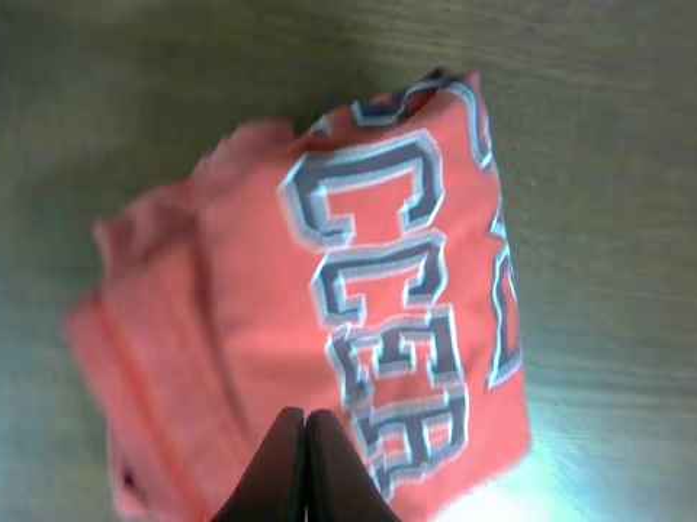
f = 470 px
Prompt: Where along the depth axis is the white block lettering at (x=405, y=303), counting from the camera in metres?
Response: 0.177 metres

Prompt: nearer the camera? point (x=276, y=21) or point (x=491, y=490)
Response: point (x=276, y=21)

Prompt: At what distance from the camera does point (x=73, y=250) appear in metres?
Response: 0.222 metres

Prompt: how far away is point (x=397, y=358) from the camera in this shot
Report lengths in metres.
Response: 0.183 metres

Prompt: I'm wondering how far the white block lettering at (x=405, y=303) is from point (x=153, y=118). Report lengths in metres.
Response: 0.154 metres

